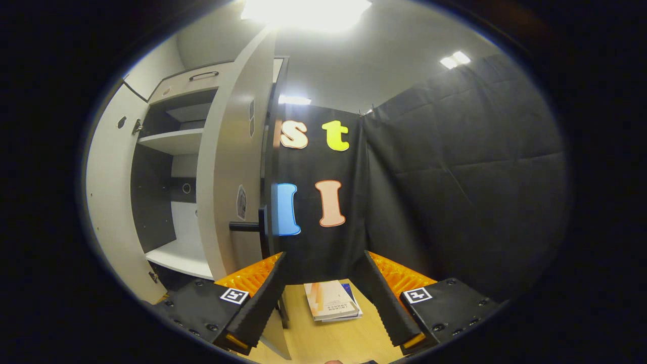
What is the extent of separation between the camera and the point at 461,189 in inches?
19.73

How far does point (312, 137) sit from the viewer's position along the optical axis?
1.01 meters

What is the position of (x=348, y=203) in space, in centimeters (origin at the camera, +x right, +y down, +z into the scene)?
(16.2, 13.0, 103.6)

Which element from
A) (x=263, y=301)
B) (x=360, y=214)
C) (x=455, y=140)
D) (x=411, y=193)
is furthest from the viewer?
(x=360, y=214)

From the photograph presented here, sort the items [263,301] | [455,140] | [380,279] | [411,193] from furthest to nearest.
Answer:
1. [411,193]
2. [455,140]
3. [380,279]
4. [263,301]

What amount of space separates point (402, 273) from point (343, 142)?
1.09 meters

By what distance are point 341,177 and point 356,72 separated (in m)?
1.51

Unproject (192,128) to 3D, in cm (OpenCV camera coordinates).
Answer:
(-59.9, -29.8, 51.5)

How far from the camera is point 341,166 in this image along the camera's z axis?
1054 mm

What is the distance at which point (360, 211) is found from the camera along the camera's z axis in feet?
3.45

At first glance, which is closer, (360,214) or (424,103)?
(424,103)

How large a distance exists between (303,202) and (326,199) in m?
0.15

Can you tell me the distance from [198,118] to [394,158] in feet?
3.46

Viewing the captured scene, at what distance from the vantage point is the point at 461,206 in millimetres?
496

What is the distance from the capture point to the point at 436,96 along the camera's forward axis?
0.55m

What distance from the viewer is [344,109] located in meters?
1.29

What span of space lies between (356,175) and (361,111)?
70.3 centimetres

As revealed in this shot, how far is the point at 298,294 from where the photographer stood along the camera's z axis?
711 mm

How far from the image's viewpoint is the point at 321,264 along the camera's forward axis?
91.3cm

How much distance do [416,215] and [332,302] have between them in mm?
617

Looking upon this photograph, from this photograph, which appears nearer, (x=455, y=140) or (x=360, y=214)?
(x=455, y=140)

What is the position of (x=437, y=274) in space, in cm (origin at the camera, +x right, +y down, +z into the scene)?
(56.7, 49.9, 52.7)
